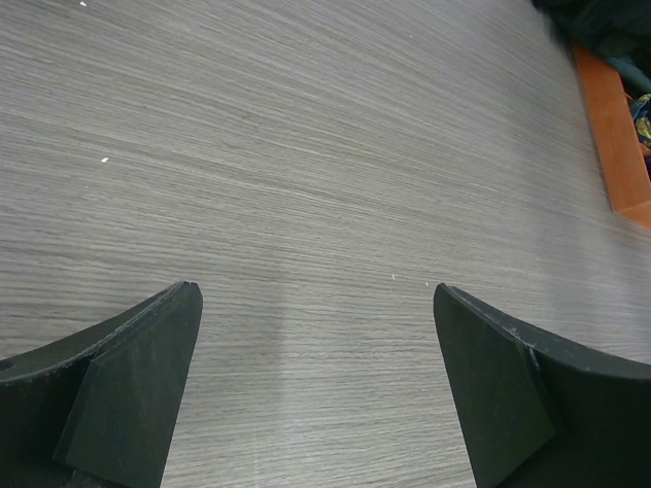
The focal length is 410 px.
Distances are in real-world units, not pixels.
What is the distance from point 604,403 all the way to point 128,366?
0.10 metres

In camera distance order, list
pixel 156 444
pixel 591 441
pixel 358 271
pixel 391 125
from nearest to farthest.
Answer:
1. pixel 591 441
2. pixel 156 444
3. pixel 358 271
4. pixel 391 125

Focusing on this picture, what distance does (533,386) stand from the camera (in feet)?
0.27

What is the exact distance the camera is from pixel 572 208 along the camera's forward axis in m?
0.48

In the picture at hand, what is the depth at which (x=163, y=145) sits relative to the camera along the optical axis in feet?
0.79

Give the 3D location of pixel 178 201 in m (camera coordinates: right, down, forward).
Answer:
(-0.085, -0.025, 0.234)

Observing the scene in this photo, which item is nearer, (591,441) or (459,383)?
(591,441)

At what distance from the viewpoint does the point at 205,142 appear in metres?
0.25

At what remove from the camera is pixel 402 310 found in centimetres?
29.8

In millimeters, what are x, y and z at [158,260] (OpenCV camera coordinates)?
(-91, 9, 218)

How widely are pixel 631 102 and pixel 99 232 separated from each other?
69.3 cm

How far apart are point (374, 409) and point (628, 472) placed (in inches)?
8.39

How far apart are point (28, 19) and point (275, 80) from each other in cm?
14.8

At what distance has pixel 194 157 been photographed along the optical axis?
0.25 metres

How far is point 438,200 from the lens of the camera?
357mm

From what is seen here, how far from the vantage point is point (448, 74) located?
0.43 metres

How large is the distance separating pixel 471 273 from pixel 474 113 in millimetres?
186

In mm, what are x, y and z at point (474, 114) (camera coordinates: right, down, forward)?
(159, -138, 430)

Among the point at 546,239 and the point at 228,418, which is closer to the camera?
the point at 228,418

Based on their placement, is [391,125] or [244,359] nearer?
[244,359]

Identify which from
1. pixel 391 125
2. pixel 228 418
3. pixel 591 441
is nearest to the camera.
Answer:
pixel 591 441

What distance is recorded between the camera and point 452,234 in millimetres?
353

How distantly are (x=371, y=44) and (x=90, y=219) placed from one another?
11.33 inches
